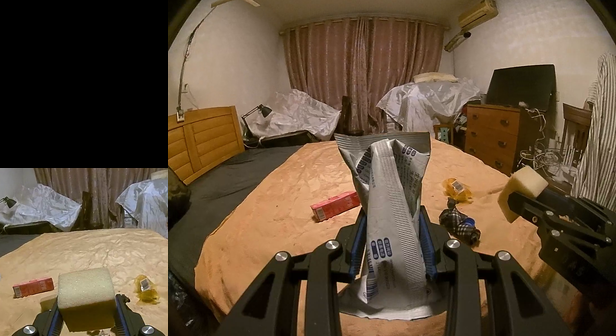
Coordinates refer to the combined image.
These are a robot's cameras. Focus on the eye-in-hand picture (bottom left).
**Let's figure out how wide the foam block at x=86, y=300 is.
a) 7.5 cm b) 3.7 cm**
b)

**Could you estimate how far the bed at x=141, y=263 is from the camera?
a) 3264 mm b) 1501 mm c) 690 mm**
c)

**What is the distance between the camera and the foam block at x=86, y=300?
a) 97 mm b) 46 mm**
a)

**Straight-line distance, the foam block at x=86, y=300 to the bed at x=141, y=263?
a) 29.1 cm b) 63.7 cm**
b)

